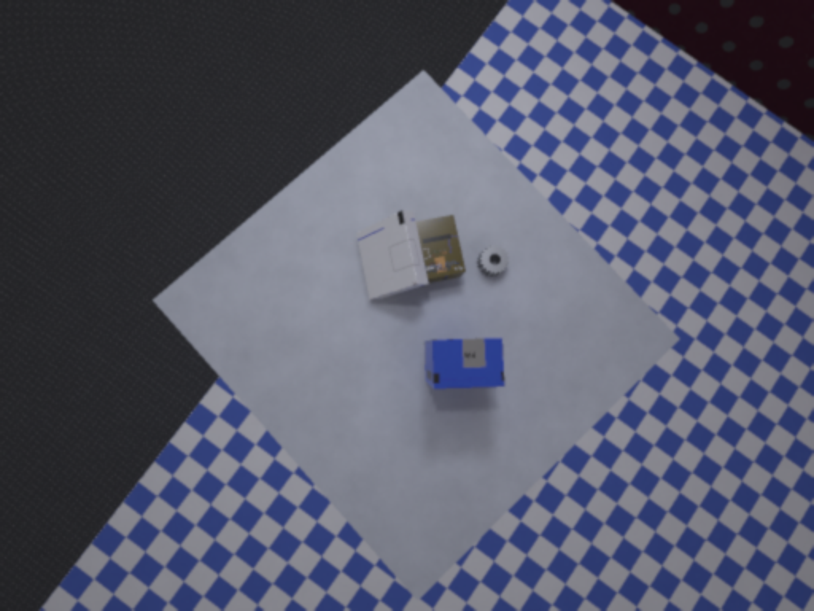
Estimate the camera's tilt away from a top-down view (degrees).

6

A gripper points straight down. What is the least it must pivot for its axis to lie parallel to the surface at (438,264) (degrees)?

90

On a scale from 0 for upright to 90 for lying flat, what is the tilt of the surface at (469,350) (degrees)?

90

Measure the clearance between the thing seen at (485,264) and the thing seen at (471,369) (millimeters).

78

